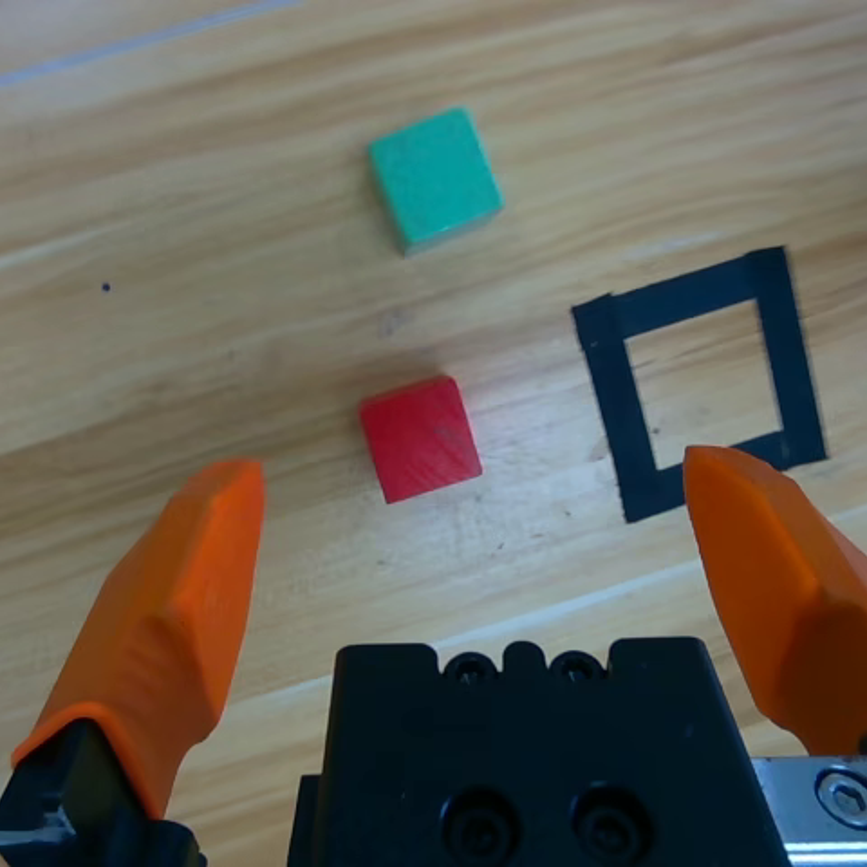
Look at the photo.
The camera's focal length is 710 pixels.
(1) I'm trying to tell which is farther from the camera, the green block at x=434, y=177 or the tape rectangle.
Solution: the tape rectangle
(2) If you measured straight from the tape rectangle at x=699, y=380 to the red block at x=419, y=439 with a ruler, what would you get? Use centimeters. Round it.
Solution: around 14 centimetres
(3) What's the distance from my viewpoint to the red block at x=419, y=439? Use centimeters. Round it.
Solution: around 27 centimetres
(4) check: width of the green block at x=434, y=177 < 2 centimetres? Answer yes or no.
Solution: no
